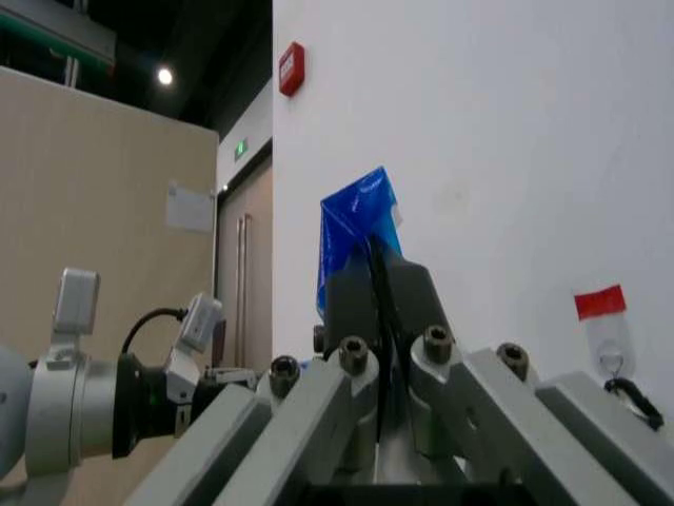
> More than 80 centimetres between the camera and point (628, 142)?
no
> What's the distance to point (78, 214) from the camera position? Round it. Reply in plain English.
The depth of point (78, 214) is 171 centimetres.
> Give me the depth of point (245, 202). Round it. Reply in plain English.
Point (245, 202) is at a depth of 388 centimetres.
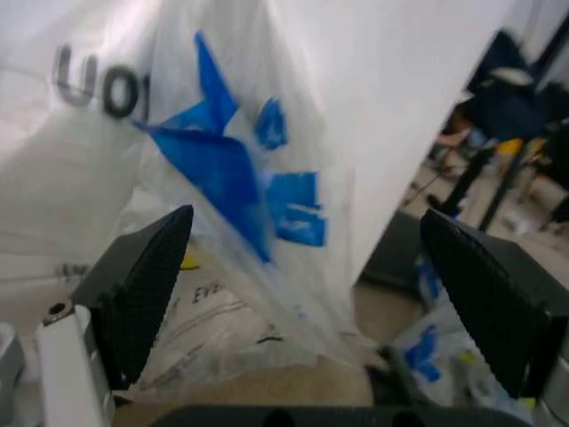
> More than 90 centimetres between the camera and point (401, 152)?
no
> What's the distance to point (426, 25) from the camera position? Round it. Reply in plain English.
The depth of point (426, 25) is 48 centimetres.
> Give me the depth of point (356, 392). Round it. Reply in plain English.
Point (356, 392) is at a depth of 77 centimetres.
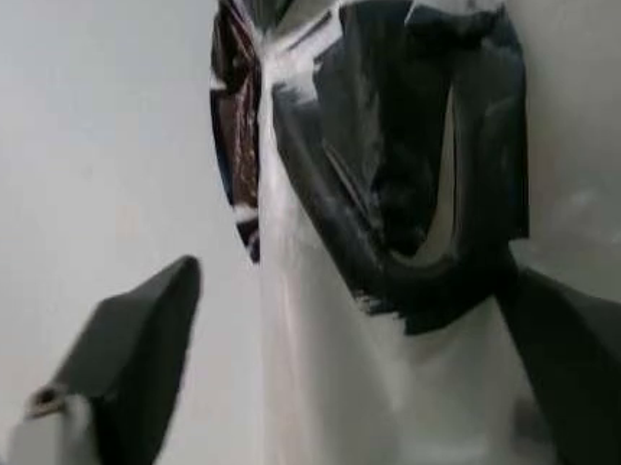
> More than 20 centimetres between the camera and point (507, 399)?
no
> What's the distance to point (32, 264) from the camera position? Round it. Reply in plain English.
The depth of point (32, 264) is 25 centimetres.
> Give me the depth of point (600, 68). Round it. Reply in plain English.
Point (600, 68) is at a depth of 10 centimetres.
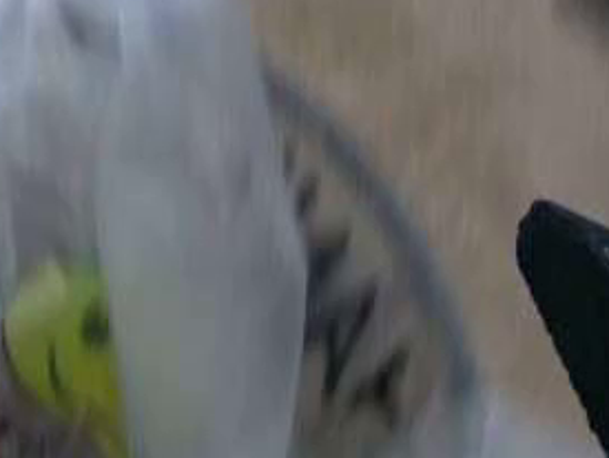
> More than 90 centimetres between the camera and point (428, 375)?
no
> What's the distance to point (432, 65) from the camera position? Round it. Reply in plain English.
The depth of point (432, 65) is 66 centimetres.
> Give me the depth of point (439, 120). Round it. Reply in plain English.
Point (439, 120) is at a depth of 63 centimetres.
